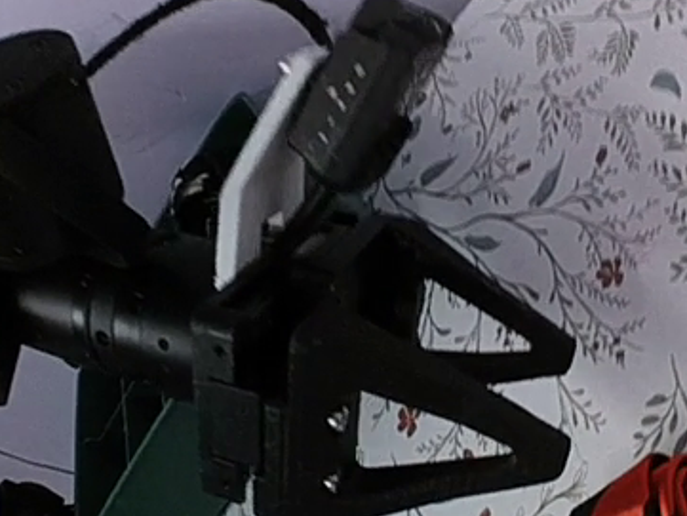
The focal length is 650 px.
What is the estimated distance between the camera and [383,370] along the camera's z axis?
0.158 m

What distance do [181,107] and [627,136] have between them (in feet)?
1.167

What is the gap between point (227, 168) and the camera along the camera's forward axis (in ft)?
1.653

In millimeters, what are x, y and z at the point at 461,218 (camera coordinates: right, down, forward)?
(66, -23, 358)

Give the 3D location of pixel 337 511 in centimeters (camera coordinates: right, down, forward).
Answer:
(-0.2, 7.1, 17.3)

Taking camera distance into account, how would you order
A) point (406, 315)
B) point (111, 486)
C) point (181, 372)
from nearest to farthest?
point (181, 372) → point (406, 315) → point (111, 486)

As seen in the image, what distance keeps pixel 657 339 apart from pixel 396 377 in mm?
128

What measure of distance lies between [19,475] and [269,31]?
0.566 metres

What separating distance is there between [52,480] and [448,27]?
0.713m

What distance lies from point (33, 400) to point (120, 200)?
20.37 inches

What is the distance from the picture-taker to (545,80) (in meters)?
0.348

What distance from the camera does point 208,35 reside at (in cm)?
48.6

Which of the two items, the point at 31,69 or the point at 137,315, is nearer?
the point at 31,69

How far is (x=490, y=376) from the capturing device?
225mm

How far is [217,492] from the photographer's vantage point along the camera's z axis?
182 millimetres

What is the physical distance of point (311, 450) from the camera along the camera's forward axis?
168 millimetres

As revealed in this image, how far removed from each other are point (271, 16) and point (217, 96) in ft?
0.257

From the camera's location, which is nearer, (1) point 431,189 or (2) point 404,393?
(2) point 404,393

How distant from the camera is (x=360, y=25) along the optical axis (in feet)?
0.535

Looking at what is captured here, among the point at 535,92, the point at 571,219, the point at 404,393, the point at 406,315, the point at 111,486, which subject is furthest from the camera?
the point at 111,486

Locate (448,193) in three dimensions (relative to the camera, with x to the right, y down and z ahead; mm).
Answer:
(61, -38, 378)

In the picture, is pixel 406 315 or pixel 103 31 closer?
pixel 406 315

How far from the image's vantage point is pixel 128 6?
0.457 metres
